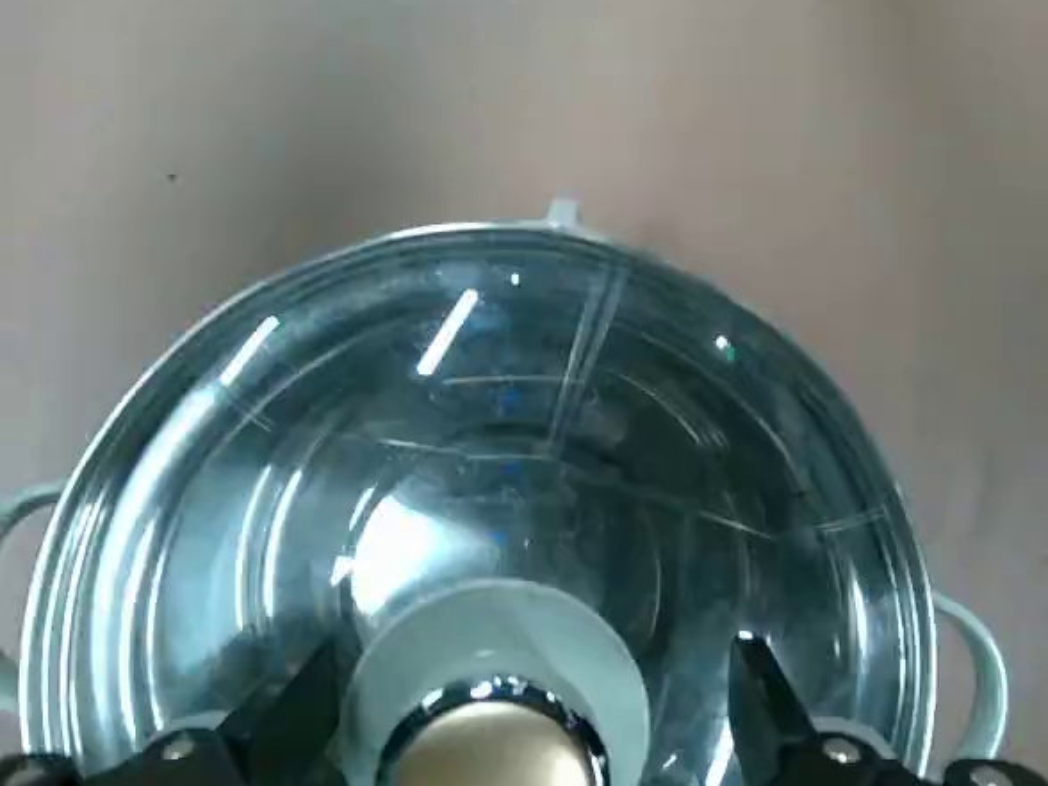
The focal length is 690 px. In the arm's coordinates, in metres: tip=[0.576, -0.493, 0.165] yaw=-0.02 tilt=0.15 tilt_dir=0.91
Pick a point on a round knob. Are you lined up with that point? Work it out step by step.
Round knob: pixel (492, 772)
Spot straight below the gripper: (536, 651)
Offset right in the picture: about -0.009 m
Offset up in the picture: about -0.011 m
Picture right, in the arm's axes = (cos(yaw), sin(yaw)) = (cos(-0.02), sin(-0.02)) = (1.000, -0.020)
Picture up, in the arm's axes = (-sin(yaw), cos(yaw)) = (0.020, 1.000)
Move = offset right * picture right + offset up * picture up = -0.009 * (1.000, -0.020) + (-0.011) * (0.020, 1.000) = (-0.009, -0.011) m
Goal = tip + move = (0.576, -0.493) + (-0.009, -0.011) = (0.567, -0.504) m
Distance to move = sqrt((-0.009)^2 + (-0.011)^2) = 0.014 m
Lined up (within 0.02 m)? 0.014 < 0.02, so yes
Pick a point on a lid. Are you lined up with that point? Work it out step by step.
Lid: pixel (433, 409)
Spot straight below the gripper: (536, 651)
Offset right in the picture: about -0.030 m
Offset up in the picture: about 0.055 m
Picture right, in the arm's axes = (cos(yaw), sin(yaw)) = (cos(-0.02), sin(-0.02)) = (1.000, -0.020)
Picture up, in the arm's axes = (-sin(yaw), cos(yaw)) = (0.020, 1.000)
Move = offset right * picture right + offset up * picture up = -0.030 * (1.000, -0.020) + 0.055 * (0.020, 1.000) = (-0.029, 0.056) m
Goal = tip + move = (0.576, -0.493) + (-0.029, 0.056) = (0.547, -0.437) m
Distance to move = sqrt((-0.029)^2 + 0.056^2) = 0.063 m
Lined up (within 0.02 m)? 0.063 >= 0.02, so no
